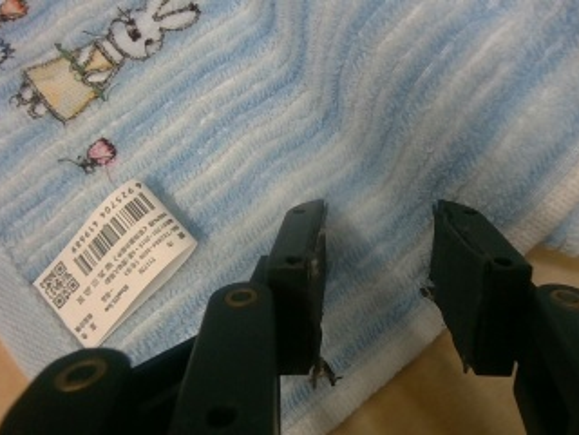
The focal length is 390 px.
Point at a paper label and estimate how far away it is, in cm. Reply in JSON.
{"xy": [113, 260], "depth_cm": 11.3}
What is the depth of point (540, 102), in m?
0.102
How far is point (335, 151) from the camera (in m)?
0.122
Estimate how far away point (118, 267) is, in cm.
11.2
